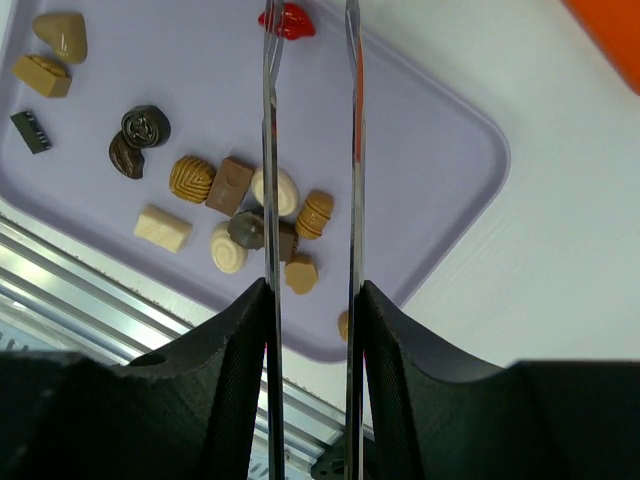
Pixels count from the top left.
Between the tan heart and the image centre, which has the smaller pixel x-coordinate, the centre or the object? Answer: the object
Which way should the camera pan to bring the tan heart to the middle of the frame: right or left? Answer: left
